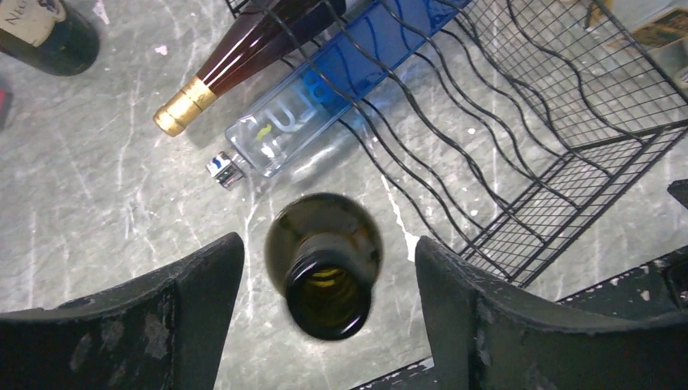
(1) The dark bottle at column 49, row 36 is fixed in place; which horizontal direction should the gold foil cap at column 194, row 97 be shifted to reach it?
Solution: Left.
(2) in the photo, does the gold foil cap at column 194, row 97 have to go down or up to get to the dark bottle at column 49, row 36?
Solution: Up.
